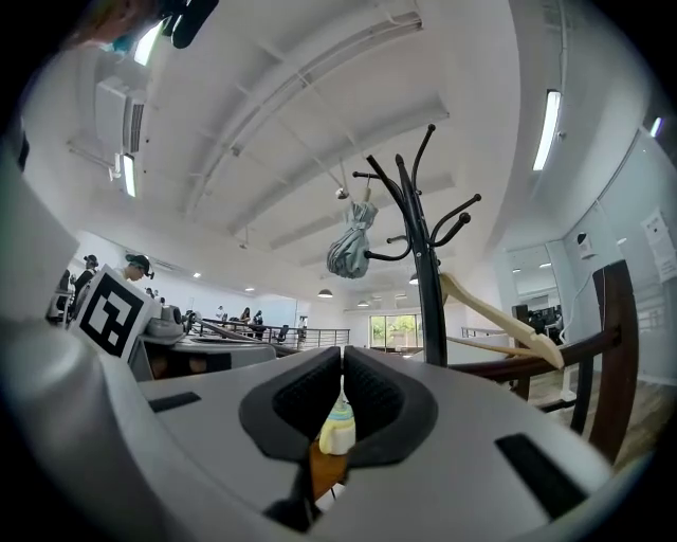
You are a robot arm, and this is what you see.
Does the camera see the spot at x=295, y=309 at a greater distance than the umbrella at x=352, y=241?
yes
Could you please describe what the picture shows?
The picture shows a wide-angle view past dark gripper jaws towards a black coat rack holding a folded umbrella and a wooden hanger, with a black-and-white marker at the left and people in a large white room beyond.
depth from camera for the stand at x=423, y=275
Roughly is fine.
0.3 m
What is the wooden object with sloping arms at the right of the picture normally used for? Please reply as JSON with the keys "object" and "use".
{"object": "clothes hanger", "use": "hanging up garments"}
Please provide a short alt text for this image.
A fisheye view from a gripper inside a bright, white-ceilinged indoor space with people in the background.
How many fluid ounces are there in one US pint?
16 US fluid ounces
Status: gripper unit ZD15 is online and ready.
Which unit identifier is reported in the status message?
ZD15
